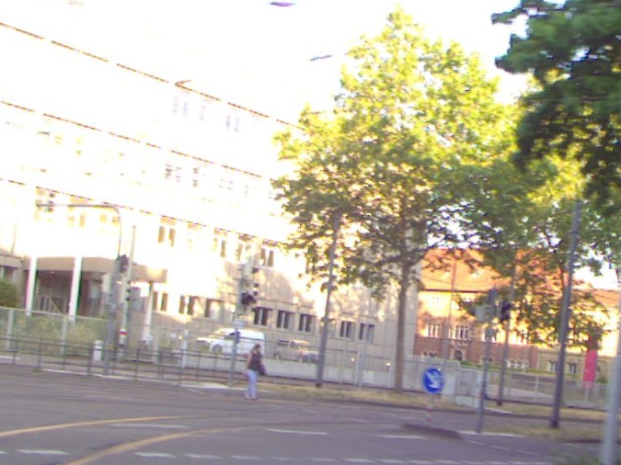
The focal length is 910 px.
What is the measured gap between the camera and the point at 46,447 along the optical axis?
11606 millimetres

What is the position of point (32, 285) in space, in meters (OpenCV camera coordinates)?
(-17.53, 3.37, 58.84)

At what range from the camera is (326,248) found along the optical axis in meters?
36.4

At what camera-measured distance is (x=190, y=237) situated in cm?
6934

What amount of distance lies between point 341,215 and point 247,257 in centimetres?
3932

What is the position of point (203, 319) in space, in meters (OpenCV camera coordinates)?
(-8.03, 6.44, 69.38)

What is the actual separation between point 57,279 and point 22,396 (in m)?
38.8

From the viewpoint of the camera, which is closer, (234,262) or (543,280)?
(543,280)

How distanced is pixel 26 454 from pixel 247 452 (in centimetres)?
392

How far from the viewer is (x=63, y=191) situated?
62545 mm

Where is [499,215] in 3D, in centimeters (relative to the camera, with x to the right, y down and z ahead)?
(740, -60, 3552)

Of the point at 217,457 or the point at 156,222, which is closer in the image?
the point at 217,457

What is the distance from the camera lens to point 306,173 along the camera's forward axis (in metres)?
34.5

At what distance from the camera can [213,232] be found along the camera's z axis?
230 ft

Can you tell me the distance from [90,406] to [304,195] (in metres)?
15.3

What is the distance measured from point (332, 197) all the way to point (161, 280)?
2320cm

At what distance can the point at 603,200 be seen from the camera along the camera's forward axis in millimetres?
16167

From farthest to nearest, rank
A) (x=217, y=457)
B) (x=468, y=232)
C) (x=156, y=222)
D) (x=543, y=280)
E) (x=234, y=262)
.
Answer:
(x=234, y=262)
(x=156, y=222)
(x=543, y=280)
(x=468, y=232)
(x=217, y=457)

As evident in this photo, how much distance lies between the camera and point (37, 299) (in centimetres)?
6061

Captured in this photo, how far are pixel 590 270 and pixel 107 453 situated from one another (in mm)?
35396

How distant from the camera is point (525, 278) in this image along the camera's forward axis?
45.5m

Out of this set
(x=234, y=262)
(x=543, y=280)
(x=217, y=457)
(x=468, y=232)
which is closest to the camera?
(x=217, y=457)

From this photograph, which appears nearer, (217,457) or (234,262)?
(217,457)
